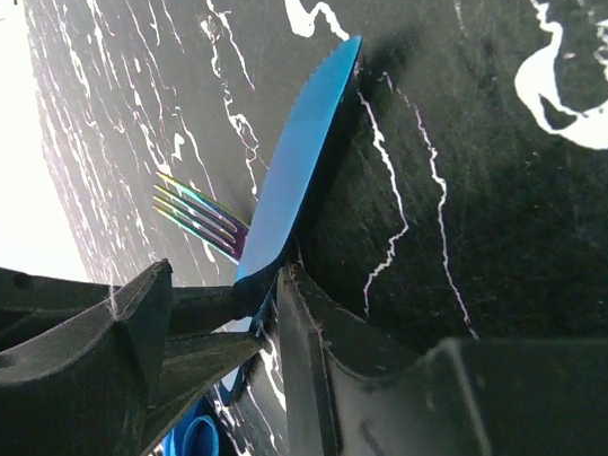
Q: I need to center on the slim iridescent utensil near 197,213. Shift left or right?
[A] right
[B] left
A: B
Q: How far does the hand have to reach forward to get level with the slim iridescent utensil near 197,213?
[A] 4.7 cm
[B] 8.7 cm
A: A
